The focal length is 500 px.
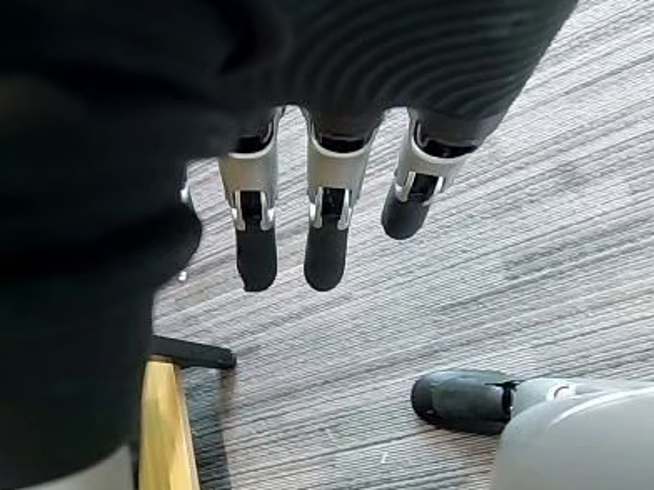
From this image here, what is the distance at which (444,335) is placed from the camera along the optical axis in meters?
0.560

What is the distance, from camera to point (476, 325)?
1.804ft

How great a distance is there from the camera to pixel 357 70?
73 millimetres

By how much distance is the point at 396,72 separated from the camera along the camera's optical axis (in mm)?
76

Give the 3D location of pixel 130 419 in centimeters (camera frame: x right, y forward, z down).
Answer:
(-2.3, 5.7, 2.1)

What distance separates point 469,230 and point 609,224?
133 millimetres

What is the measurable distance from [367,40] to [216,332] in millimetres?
646

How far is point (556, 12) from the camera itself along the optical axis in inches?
2.82

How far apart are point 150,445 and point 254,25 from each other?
58.9 cm

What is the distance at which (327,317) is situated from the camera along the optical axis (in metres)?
0.619

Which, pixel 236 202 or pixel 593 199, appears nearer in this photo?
pixel 236 202

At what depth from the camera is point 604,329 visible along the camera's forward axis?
503 mm

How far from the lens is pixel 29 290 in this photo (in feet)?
0.144

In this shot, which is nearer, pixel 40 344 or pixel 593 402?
pixel 40 344

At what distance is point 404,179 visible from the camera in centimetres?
14.4

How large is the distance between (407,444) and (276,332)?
0.213 m

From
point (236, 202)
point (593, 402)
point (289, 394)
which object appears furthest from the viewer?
point (289, 394)

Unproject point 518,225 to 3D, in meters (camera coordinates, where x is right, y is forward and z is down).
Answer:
(0.204, 0.561, -0.018)

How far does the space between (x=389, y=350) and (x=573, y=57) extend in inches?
14.73

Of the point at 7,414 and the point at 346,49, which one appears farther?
the point at 346,49

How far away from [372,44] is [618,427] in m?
0.130

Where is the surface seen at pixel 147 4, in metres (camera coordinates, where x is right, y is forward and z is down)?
(-0.015, 0.044, -0.020)

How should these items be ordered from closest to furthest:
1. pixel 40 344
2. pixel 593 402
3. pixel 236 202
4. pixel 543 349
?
1. pixel 40 344
2. pixel 236 202
3. pixel 593 402
4. pixel 543 349
